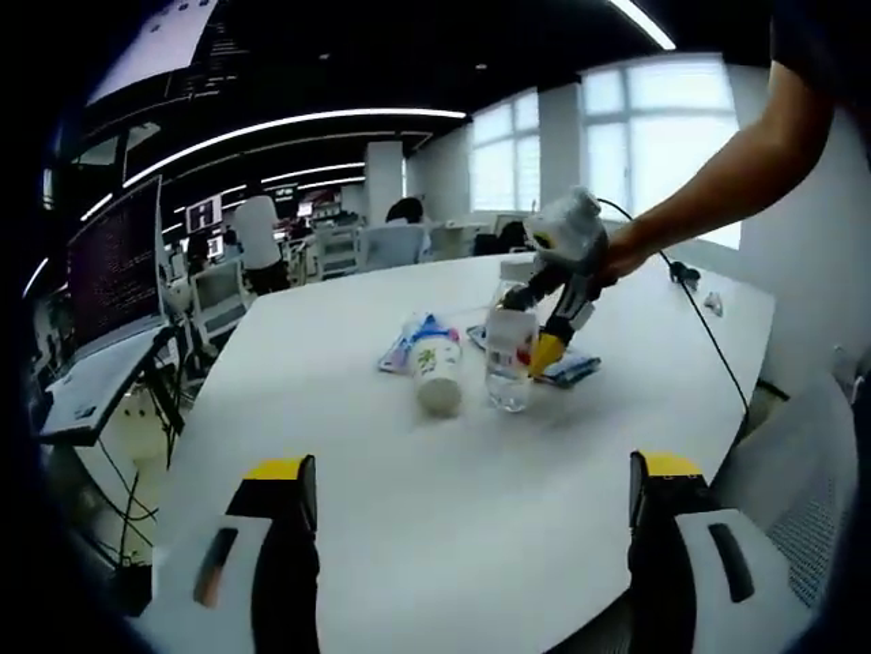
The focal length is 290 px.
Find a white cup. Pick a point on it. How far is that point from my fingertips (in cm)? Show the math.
Where the fingertips would meet: at (458, 447), depth ~ 12.4 cm
White cup: at (433, 357), depth ~ 34.9 cm
Ahead = object depth - fingertip depth = 34.9 - 12.4 = 22.5 cm
Right of the fingertips ~ -3.5 cm
Down from the fingertips ~ -2.4 cm
Total distance = sqrt(ahead**2 + right**2 + down**2) = sqrt(22.5**2 + (-3.5)**2 + (-2.4)**2) = 22.9 cm
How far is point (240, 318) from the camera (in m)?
1.64
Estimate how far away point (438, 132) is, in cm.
489.6
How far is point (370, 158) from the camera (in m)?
4.92
